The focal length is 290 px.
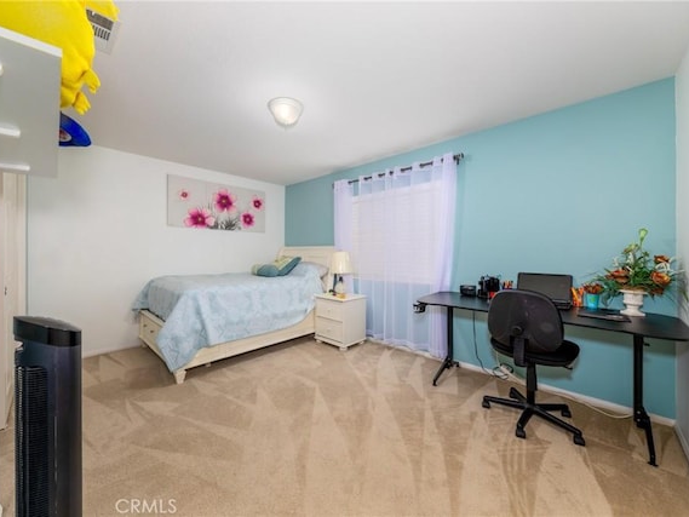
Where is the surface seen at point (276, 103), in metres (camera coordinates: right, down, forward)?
(-0.50, -1.14, 2.13)

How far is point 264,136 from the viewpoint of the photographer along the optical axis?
2829 mm

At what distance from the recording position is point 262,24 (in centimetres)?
148

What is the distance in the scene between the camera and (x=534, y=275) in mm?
2454

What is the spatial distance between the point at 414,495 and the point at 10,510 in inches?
69.4

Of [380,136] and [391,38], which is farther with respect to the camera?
[380,136]

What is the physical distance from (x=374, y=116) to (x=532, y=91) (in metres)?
1.14

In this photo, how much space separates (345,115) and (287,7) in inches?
44.1

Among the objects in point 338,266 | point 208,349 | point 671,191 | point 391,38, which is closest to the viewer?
point 391,38

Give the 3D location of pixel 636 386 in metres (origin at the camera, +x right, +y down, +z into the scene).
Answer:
(1.80, 0.79, 1.90)

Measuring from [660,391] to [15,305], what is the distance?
186 inches

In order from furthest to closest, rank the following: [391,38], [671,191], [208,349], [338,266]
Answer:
[338,266], [208,349], [671,191], [391,38]

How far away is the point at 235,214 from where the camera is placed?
4193mm

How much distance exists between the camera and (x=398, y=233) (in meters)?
3.32

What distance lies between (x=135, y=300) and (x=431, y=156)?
145 inches

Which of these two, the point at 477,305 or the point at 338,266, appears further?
the point at 338,266

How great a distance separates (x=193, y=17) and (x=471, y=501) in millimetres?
2660

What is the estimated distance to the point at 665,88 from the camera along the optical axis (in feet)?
6.65

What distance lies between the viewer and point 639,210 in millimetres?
2107

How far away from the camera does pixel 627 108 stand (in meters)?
2.14

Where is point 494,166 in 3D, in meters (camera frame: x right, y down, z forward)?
(1.36, -0.84, 2.74)

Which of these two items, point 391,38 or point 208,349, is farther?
point 208,349

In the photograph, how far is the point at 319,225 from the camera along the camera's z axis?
4311 mm
